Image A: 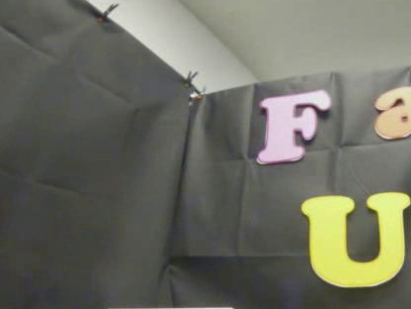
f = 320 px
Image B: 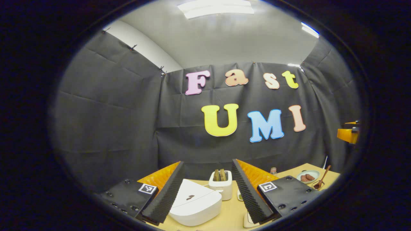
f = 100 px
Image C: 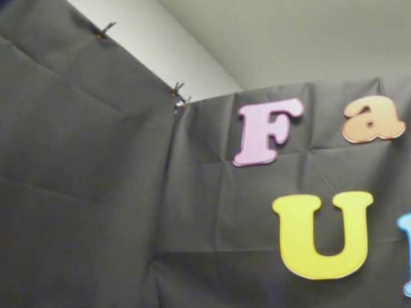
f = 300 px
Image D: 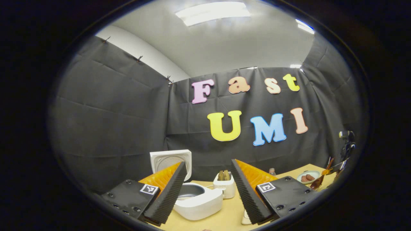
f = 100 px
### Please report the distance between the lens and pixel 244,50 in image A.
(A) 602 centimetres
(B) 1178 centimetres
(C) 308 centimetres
(C)

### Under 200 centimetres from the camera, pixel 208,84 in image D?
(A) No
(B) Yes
(B)

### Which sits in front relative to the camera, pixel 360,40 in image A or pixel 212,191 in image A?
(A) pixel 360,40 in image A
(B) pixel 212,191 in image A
(B)

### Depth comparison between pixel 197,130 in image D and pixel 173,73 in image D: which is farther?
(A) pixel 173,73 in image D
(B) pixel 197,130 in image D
(A)

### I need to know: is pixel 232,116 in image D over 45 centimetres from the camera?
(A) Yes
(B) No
(A)

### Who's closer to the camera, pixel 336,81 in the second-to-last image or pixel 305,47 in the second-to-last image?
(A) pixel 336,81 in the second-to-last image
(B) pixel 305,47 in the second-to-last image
(A)

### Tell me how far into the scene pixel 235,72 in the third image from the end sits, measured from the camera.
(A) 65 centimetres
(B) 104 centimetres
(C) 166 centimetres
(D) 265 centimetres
(B)

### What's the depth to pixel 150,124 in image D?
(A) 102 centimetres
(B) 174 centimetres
(A)

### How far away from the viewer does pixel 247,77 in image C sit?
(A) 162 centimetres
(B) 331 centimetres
(B)

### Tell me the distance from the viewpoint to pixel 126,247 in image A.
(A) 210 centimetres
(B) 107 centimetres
(B)

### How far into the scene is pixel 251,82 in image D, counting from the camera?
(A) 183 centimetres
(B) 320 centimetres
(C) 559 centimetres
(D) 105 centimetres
(D)

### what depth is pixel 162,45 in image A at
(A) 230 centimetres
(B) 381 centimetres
(A)

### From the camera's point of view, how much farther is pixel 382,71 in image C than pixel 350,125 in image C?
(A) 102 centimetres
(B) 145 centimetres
(B)

